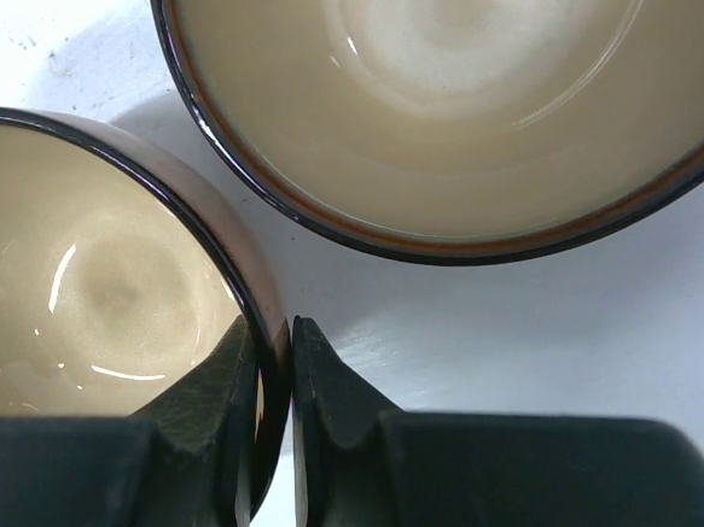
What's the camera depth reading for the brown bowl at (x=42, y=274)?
0.163 m.
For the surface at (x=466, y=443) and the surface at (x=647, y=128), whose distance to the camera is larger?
The surface at (x=647, y=128).
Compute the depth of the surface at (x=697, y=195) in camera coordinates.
0.148 m.
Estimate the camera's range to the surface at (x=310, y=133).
0.118 m.
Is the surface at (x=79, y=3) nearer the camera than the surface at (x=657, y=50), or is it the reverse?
The surface at (x=657, y=50).
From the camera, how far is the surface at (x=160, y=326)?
0.173 m.
